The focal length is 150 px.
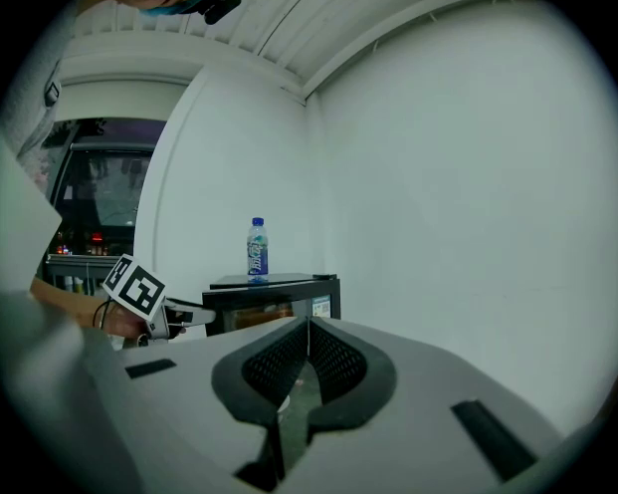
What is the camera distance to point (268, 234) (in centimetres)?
86.6

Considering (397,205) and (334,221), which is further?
(334,221)

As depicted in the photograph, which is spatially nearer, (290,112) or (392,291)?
(392,291)

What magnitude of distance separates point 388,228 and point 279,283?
1.929 ft

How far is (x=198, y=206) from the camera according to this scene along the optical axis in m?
0.647

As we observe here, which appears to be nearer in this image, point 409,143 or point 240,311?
point 240,311

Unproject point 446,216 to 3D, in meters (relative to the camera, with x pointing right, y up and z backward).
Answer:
(0.574, 0.125, -0.486)

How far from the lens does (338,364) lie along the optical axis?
0.072 meters

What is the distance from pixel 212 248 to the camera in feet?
2.215

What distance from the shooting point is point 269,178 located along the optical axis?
2.968ft

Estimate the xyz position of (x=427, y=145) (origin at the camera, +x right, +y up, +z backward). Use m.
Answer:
(0.564, 0.481, -0.515)

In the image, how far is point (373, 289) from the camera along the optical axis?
2.461 feet

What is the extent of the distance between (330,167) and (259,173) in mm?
506

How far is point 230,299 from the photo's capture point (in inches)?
12.14

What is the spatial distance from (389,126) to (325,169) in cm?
51.3

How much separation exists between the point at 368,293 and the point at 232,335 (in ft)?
2.673

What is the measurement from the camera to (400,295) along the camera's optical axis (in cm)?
63.8

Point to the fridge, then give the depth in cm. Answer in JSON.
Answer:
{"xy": [276, 297], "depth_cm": 36.9}
